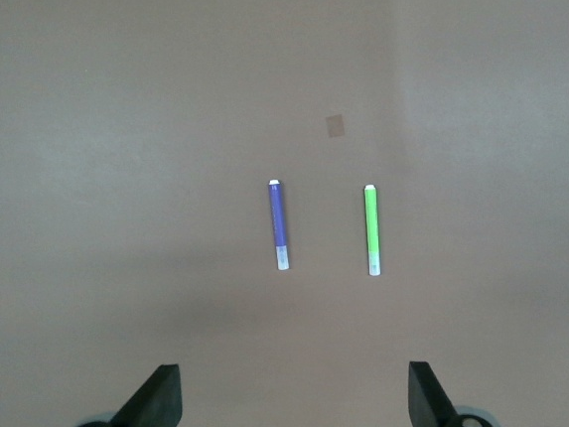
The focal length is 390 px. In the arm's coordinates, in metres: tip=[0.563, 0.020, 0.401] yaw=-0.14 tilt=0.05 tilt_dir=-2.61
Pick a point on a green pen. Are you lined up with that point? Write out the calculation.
Green pen: at (369, 191)
Going straight down, the gripper lands at: (325, 233)
Offset right in the image ≈ 0.065 m
Offset up in the image ≈ 0.062 m
Image right, in the arm's axes = (cos(yaw), sin(yaw)) = (cos(-0.14), sin(-0.14)) = (0.990, -0.140)
Image up, in the arm's axes = (-sin(yaw), cos(yaw)) = (0.140, 0.990)
Move = offset right * image right + offset up * image up = 0.065 * (0.990, -0.140) + 0.062 * (0.140, 0.990) = (0.073, 0.052) m
New position = tip + move = (0.563, 0.020) + (0.073, 0.052) = (0.636, 0.072) m
Distance to move = sqrt(0.073^2 + 0.052^2) = 0.090 m
Lined up (within 0.02 m)? 0.090 >= 0.02, so no
